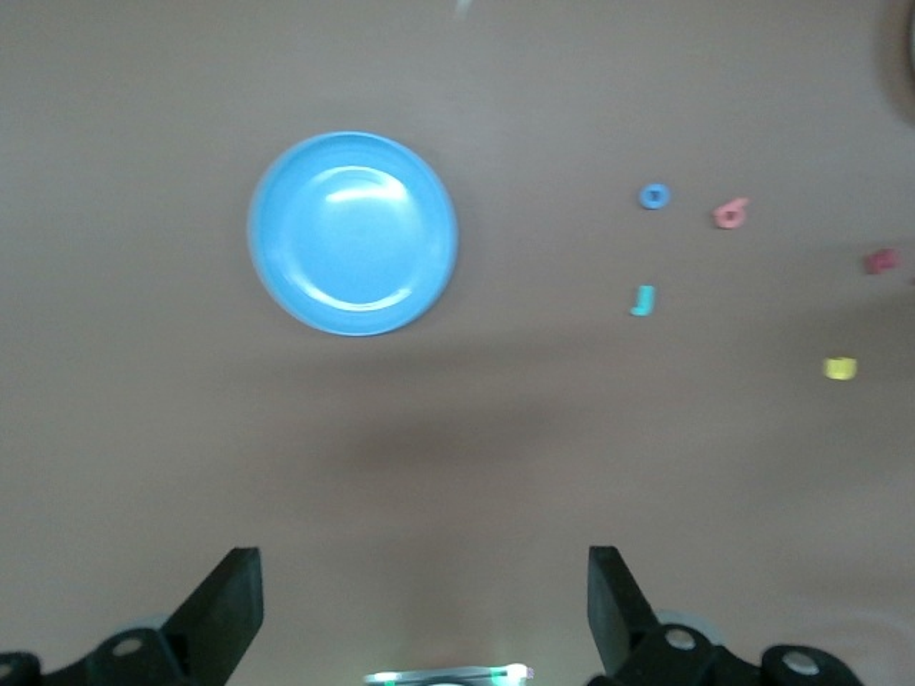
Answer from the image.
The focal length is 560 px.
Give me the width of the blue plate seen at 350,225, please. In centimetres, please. 20.2 cm
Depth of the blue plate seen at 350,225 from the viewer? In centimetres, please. 55.7 cm
